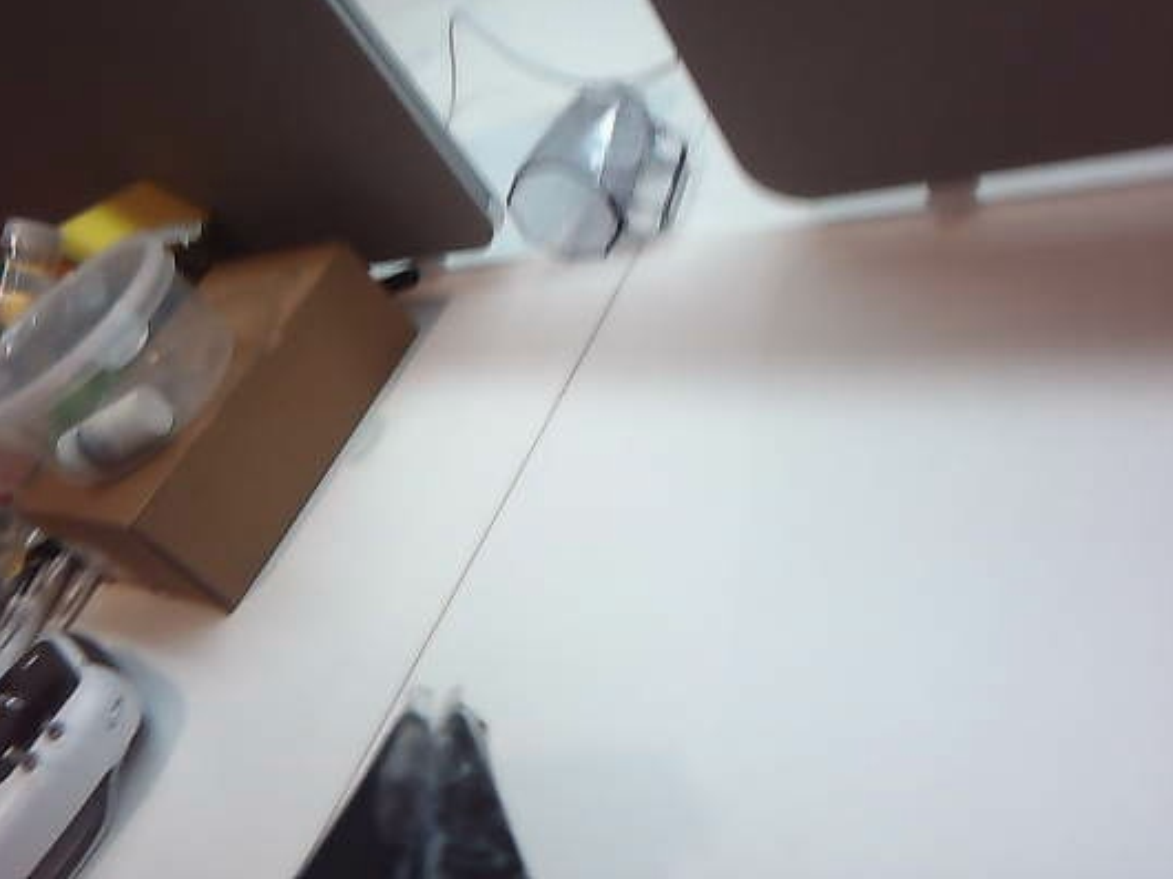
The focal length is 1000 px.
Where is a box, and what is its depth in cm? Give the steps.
Pixel: (191, 525)
Opposite edges: (114, 566), (366, 272)
Span in the image = √((366 - 114)² + (566 - 272)²) = 387 px
True span ≈ 25.6 cm
Distance = focal length × true span / span in the image = 1000 × 25.6 / 387 = 66.1 cm
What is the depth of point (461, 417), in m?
0.644
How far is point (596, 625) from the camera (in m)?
0.467
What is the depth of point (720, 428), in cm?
51.1
